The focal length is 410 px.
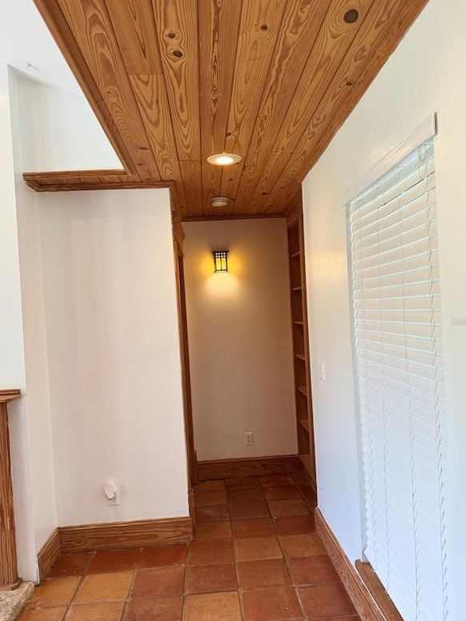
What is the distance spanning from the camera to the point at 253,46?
1320 millimetres

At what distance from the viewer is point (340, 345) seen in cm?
206

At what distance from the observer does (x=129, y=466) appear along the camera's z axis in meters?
2.62

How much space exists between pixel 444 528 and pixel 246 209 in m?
2.88

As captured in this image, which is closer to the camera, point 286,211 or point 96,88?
point 96,88

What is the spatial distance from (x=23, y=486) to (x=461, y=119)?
2.56 m

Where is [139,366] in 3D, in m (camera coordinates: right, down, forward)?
(-0.61, 0.37, 2.64)

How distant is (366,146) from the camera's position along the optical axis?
1630 millimetres

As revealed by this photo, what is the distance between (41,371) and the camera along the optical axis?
249cm

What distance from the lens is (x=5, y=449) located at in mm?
2182

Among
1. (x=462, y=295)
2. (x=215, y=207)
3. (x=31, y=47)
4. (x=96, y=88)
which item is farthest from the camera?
(x=215, y=207)

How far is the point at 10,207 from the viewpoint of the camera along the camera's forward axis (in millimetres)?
2258

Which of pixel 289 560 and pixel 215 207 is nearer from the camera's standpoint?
pixel 289 560

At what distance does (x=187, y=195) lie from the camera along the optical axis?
3029 mm

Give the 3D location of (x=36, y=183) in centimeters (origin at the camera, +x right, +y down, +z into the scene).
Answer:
(-117, -76, 247)

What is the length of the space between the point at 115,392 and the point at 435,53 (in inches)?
92.2

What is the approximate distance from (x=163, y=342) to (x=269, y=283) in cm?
148

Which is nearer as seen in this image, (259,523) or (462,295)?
(462,295)

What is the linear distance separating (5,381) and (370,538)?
202 cm

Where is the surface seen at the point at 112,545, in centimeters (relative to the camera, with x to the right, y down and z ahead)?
(-78, 151, 260)

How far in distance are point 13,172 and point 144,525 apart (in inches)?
88.9

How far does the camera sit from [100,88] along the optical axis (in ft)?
5.03

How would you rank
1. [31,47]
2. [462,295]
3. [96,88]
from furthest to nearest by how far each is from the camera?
[31,47]
[96,88]
[462,295]
